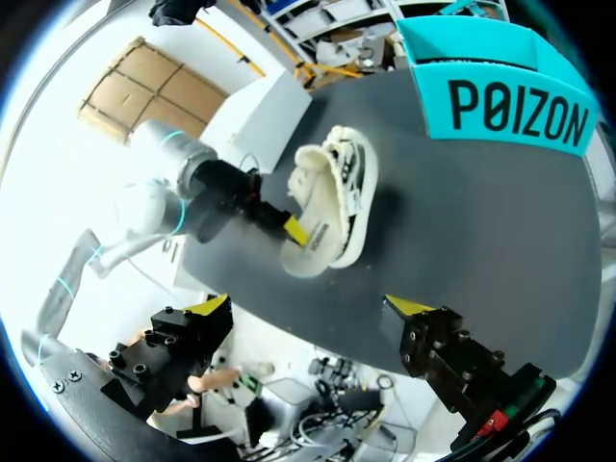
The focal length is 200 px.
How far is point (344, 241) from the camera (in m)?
0.280
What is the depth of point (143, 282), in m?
1.184
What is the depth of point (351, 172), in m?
0.288
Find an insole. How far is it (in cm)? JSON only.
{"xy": [302, 262], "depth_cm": 25.6}
